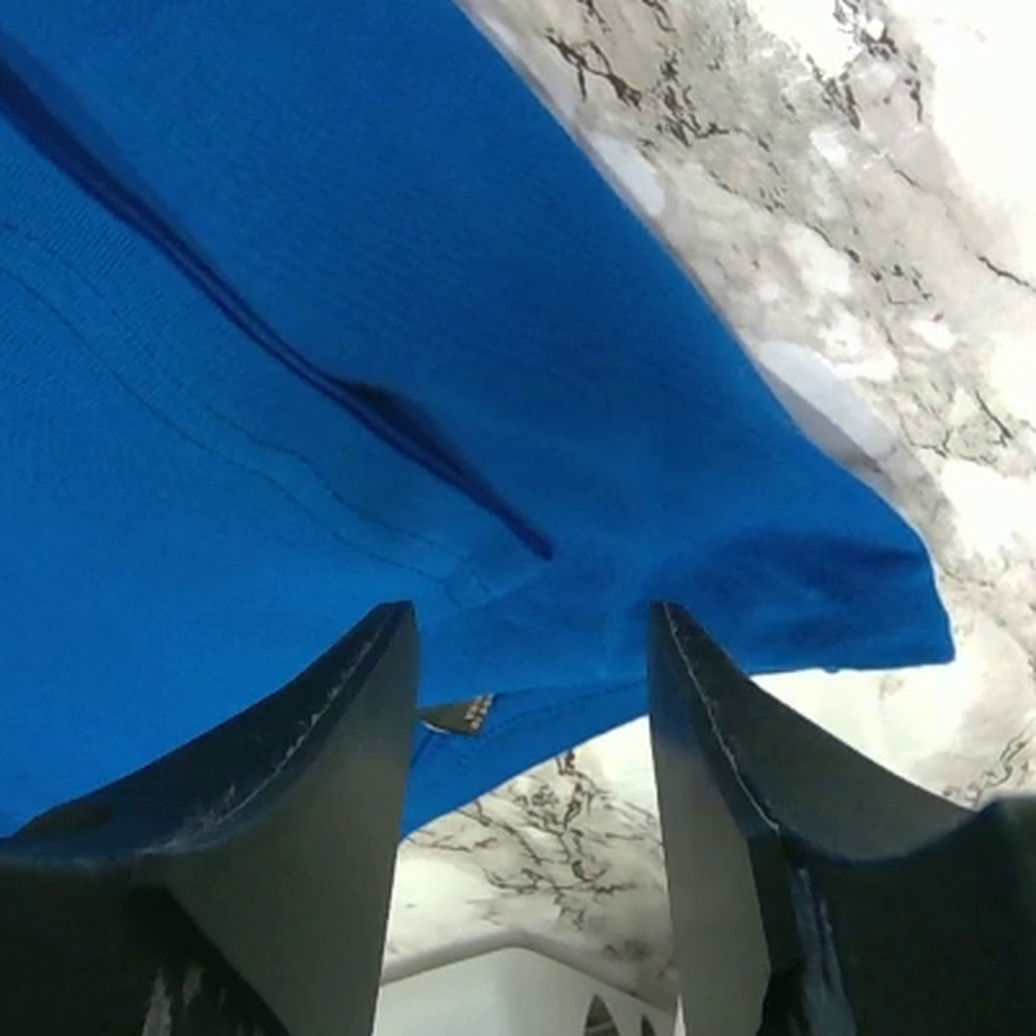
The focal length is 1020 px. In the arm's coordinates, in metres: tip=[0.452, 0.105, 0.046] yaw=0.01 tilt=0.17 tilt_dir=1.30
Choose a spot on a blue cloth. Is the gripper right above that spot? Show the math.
Blue cloth: at (194, 313)
Going straight down, the gripper lands at: (527, 536)
Gap right in the image ~ -0.044 m
Gap up in the image ~ 0.042 m
Image right, in the arm's axes = (cos(yaw), sin(yaw)) = (cos(0.01), sin(0.01)) = (1.000, 0.010)
Image up, in the arm's axes = (-sin(yaw), cos(yaw)) = (-0.010, 1.000)
Move = gap right * image right + gap up * image up = -0.044 * (1.000, 0.010) + 0.042 * (-0.010, 1.000) = (-0.044, 0.042) m
Goal = tip + move = (0.452, 0.105) + (-0.044, 0.042) = (0.408, 0.147) m
Length of the move = sqrt((-0.044)**2 + 0.042**2) = 0.061 m
Lined up (within 0.02 m)? 0.061 >= 0.02, so no
